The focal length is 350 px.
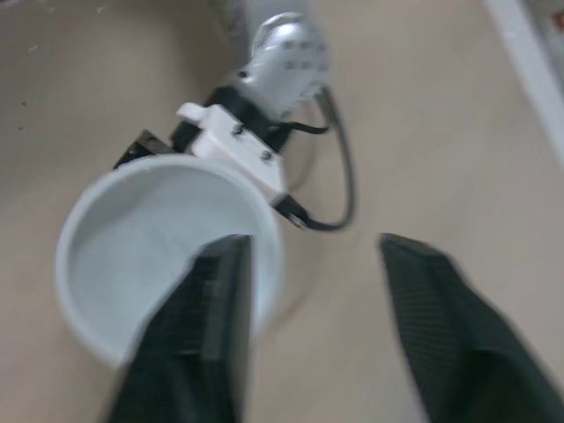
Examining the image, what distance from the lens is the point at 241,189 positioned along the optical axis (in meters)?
0.123

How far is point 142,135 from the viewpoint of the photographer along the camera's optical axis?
0.629 ft

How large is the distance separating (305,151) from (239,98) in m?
0.112

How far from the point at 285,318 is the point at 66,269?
20.6cm

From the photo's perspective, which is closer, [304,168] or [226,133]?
[226,133]

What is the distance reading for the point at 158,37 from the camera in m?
0.249

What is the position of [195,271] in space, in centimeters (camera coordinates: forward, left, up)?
(7.3, 1.9, -1.3)

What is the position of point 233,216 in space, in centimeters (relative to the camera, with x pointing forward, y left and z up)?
(12.6, 1.8, -0.2)

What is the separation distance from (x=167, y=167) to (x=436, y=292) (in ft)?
0.287

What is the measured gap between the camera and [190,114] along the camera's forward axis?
19.6 cm

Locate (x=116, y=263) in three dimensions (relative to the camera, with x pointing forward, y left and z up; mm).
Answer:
(114, 56, -17)

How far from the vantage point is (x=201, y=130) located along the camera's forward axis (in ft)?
0.656

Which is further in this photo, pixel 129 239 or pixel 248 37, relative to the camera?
pixel 248 37

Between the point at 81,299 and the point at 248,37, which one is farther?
the point at 248,37

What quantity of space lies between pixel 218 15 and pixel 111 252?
231 mm

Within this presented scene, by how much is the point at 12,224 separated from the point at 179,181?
0.484ft

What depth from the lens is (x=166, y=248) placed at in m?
0.123

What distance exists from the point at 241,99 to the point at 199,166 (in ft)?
0.331

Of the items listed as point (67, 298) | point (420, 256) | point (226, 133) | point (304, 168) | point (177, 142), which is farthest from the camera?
point (304, 168)

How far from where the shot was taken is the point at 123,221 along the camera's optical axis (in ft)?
0.376

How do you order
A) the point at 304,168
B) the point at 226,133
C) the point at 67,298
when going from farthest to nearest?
1. the point at 304,168
2. the point at 226,133
3. the point at 67,298

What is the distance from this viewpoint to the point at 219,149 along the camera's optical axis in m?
0.145

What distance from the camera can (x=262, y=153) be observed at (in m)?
0.174
